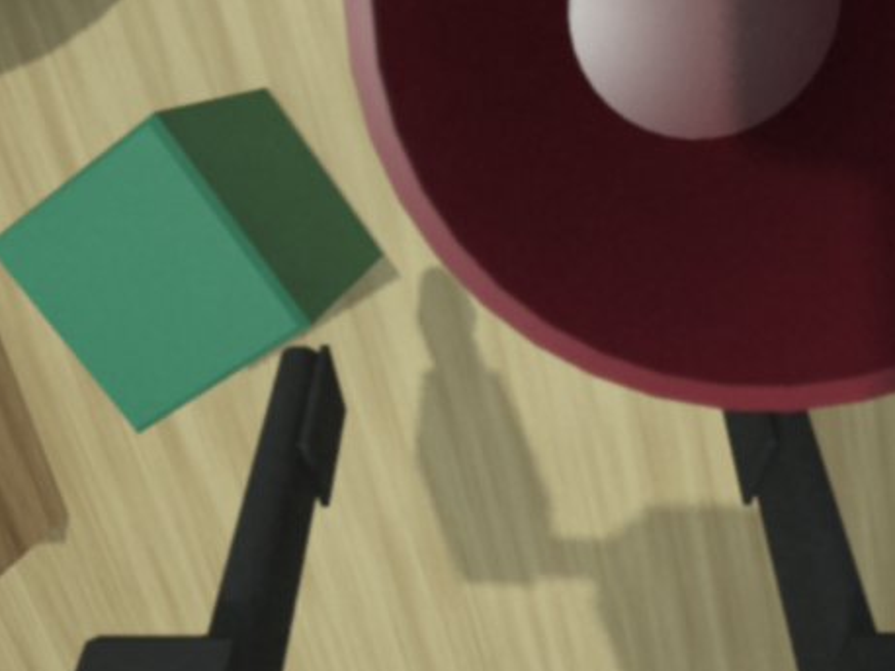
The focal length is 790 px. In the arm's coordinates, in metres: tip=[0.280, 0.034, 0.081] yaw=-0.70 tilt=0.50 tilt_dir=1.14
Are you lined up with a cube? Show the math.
Cube: pixel (188, 251)
Where the gripper would land: (564, 271)
Error right in the image ≈ -0.065 m
Error up in the image ≈ 0.017 m
Image right, in the arm's axes = (cos(yaw), sin(yaw)) = (cos(-0.70), sin(-0.70)) = (0.765, -0.644)
Image up, in the arm's axes = (-sin(yaw), cos(yaw)) = (0.644, 0.765)
Move = error right × image right + error up × image up = -0.065 × (0.765, -0.644) + 0.017 × (0.644, 0.765) = (-0.039, 0.055) m
Goal = tip + move = (0.280, 0.034) + (-0.039, 0.055) = (0.241, 0.089) m
Distance to move = √((-0.039)² + 0.055²) = 0.067 m
Lined up (within 0.02 m)? 0.067 ≥ 0.02, so no
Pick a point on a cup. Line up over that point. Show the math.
Cup: pixel (804, 53)
Where the gripper would land: (564, 271)
Error right in the image ≈ 0.050 m
Error up in the image ≈ 0.050 m
Image right, in the arm's axes = (cos(yaw), sin(yaw)) = (cos(-0.70), sin(-0.70)) = (0.765, -0.644)
Image up, in the arm's axes = (-sin(yaw), cos(yaw)) = (0.644, 0.765)
Move = error right × image right + error up × image up = 0.050 × (0.765, -0.644) + 0.050 × (0.644, 0.765) = (0.070, 0.006) m
Goal = tip + move = (0.280, 0.034) + (0.070, 0.006) = (0.350, 0.040) m
Distance to move = √(0.070² + 0.006²) = 0.070 m
Lined up before moving (within 0.02 m)? 0.070 ≥ 0.02, so no
